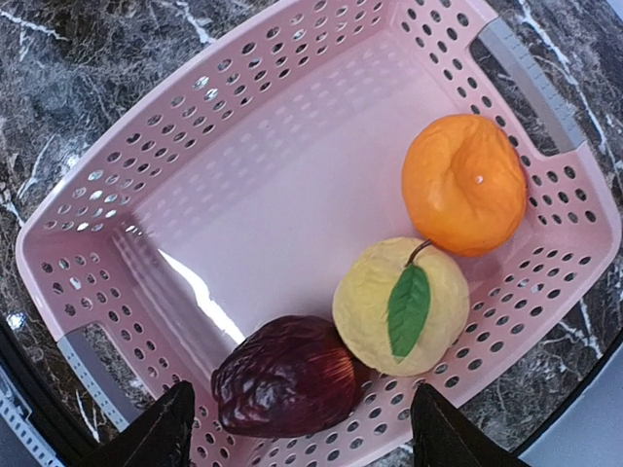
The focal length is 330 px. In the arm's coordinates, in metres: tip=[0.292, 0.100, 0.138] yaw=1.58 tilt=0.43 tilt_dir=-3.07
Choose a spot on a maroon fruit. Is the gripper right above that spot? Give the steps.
Maroon fruit: pixel (287, 376)
Spot straight below the gripper: (308, 326)
Offset right in the picture ≈ -0.011 m
Offset up in the picture ≈ -0.022 m
Picture right, in the arm's axes = (cos(yaw), sin(yaw)) = (cos(1.58), sin(1.58)) = (-0.009, 1.000)
Picture up, in the arm's axes = (-sin(yaw), cos(yaw)) = (-1.000, -0.009)
Move = offset right * picture right + offset up * picture up = -0.011 * (-0.009, 1.000) + (-0.022) * (-1.000, -0.009) = (0.022, -0.011) m
Target = tip + move = (0.292, 0.100) + (0.022, -0.011) = (0.314, 0.089) m
Distance to move = sqrt(0.022^2 + (-0.011)^2) = 0.025 m
Lined up (within 0.02 m)? 0.025 >= 0.02, so no
